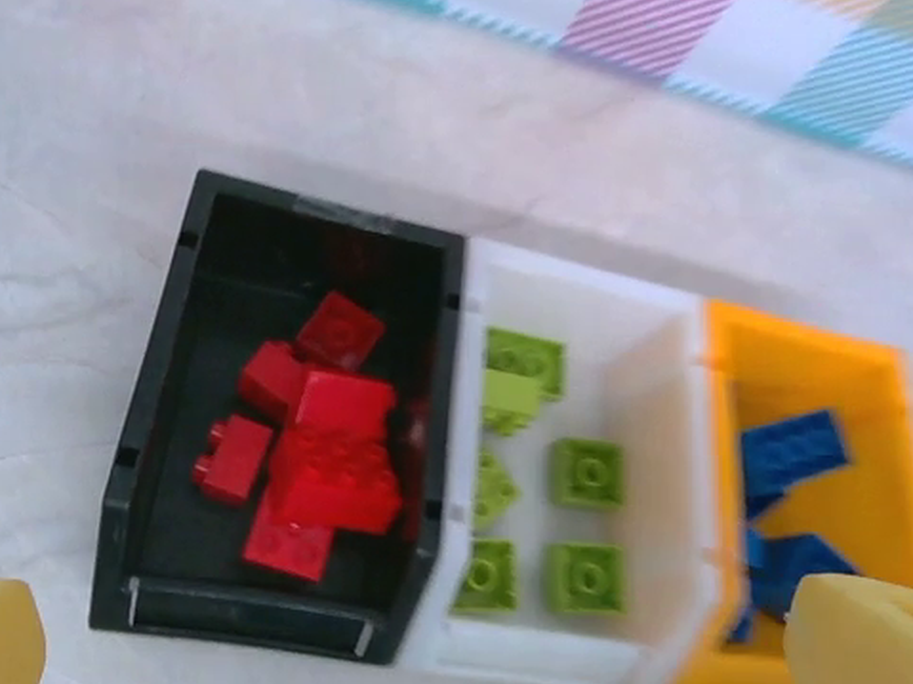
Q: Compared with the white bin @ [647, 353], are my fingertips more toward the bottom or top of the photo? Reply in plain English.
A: The fingertips are closer to the bottom edge than the white bin @ [647, 353].
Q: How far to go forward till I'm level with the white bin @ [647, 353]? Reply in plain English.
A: That'd be 10.5 in.
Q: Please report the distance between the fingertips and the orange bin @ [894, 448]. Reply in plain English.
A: approx 14.4 in
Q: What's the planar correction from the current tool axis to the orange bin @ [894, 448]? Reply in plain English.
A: Move the gripper 9.5 in right and 5.5 in down.
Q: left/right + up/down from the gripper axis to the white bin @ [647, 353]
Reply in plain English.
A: The sideways and vertical offset from the gripper's axis to the white bin @ [647, 353] is 4.8 in right and 4.0 in down.
